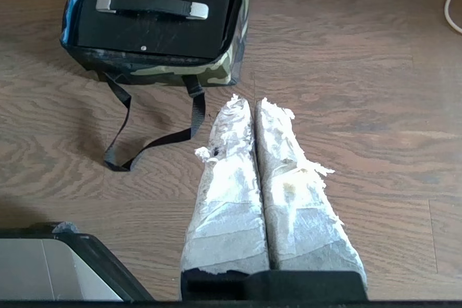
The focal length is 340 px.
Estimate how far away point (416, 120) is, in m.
0.660
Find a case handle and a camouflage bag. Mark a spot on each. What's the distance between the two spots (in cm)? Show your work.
Case handle: at (110, 3), depth ≈ 58.6 cm
Camouflage bag: at (122, 67), depth ≈ 57.4 cm
Difference in the image plane ≈ 11.8 cm
Depth difference = 58.6 - 57.4 = 1.2 cm
Distance = √(difference in the image plane² + depth difference²) = √(11.8² + 1.2²) = 11.9 cm
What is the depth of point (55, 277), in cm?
39.7
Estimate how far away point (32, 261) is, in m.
0.401
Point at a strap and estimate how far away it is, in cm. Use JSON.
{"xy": [185, 135], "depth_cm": 66.6}
